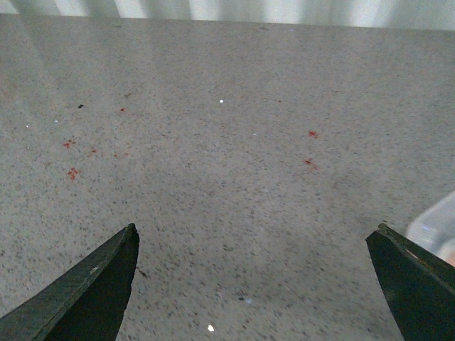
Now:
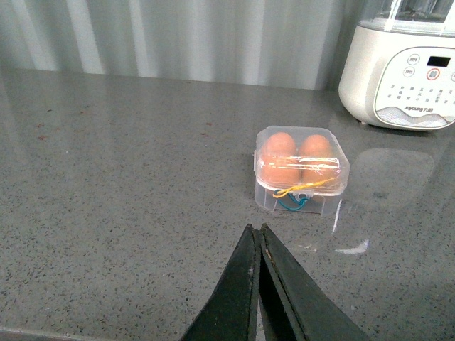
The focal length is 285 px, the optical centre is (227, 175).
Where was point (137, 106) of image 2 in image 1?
[198, 91]
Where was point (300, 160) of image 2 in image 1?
out of view
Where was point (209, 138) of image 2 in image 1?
[319, 173]
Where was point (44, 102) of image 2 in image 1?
[73, 87]
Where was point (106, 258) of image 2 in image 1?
out of view
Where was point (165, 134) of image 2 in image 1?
[247, 163]
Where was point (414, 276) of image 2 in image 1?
out of view
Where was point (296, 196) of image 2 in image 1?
out of view
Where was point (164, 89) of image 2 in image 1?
[232, 47]
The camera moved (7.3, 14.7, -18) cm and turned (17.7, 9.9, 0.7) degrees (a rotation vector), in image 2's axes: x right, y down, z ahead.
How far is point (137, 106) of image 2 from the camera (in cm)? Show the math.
In image 1: (198, 91)
Lens distortion: small
With the camera's turn undone = (198, 91) rotated by (-17.7, -9.9, -0.7) degrees = (148, 181)
Parallax in y = 181 - 106 = 75 px
Pixels from centre = 181 - 175 = 6 px
Depth = (focal length × move down - pixels from centre × move ahead) / parallax = (285 × 14.7 - 6 × (-18)) / 75 = (4189.5 - (-108)) / 75 = 4297.5 / 75 = 57.3 cm
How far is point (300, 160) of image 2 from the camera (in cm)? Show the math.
In image 1: out of view, so can't triangulate
Depth ≈ 30.4 cm
